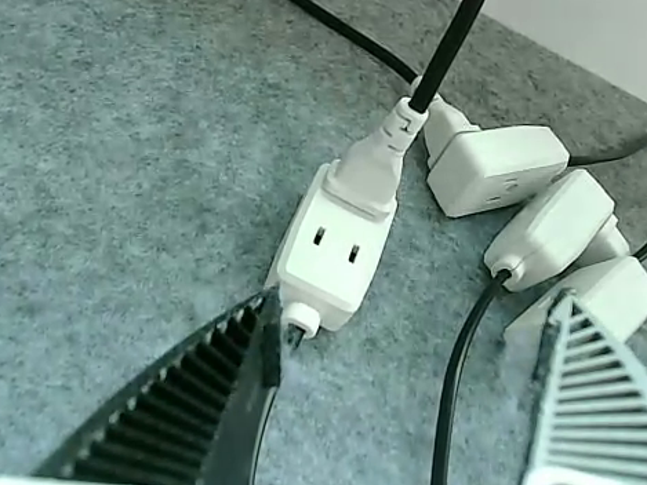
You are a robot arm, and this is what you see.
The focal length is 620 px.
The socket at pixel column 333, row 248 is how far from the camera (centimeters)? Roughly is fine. 19 centimeters
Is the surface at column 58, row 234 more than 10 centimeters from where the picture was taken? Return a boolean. true
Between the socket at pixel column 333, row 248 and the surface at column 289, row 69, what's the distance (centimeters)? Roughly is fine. 10 centimeters
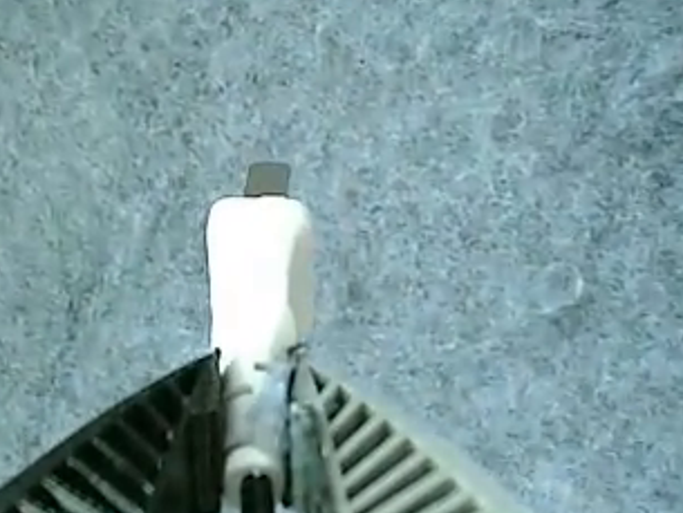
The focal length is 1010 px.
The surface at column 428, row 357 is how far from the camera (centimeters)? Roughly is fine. 23 centimeters
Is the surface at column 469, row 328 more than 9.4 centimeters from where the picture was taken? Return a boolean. true
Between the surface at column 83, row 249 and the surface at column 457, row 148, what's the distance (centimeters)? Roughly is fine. 10 centimeters
